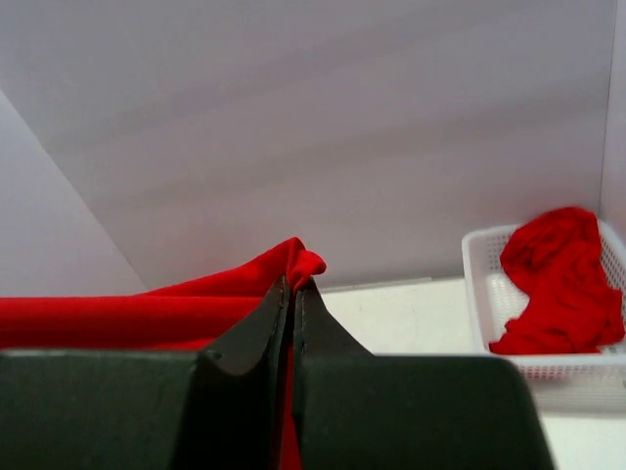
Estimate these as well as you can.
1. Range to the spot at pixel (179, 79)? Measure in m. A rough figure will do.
0.78 m
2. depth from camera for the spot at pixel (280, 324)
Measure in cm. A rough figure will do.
10 cm
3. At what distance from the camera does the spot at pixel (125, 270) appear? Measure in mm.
1141 mm
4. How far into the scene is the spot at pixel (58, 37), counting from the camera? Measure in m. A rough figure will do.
0.78 m
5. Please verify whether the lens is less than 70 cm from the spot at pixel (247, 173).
no
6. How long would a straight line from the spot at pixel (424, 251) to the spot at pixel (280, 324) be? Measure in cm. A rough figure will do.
85 cm
